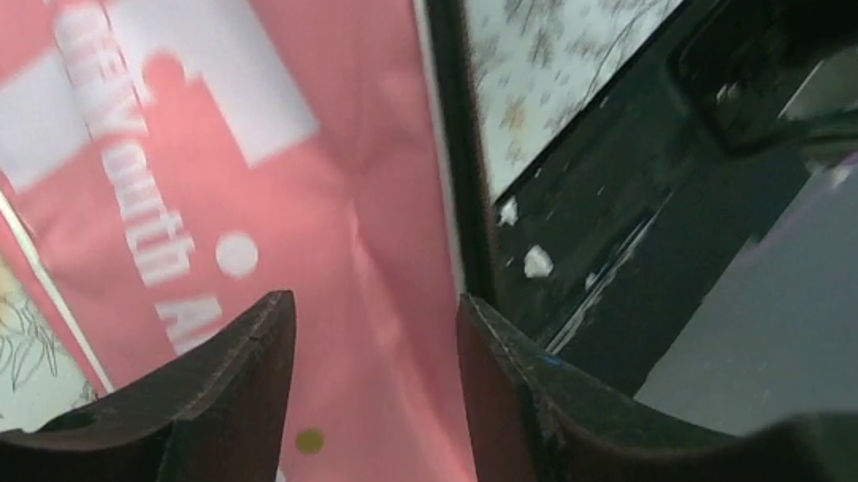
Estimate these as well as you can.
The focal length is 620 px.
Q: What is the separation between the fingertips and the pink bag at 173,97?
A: 105mm.
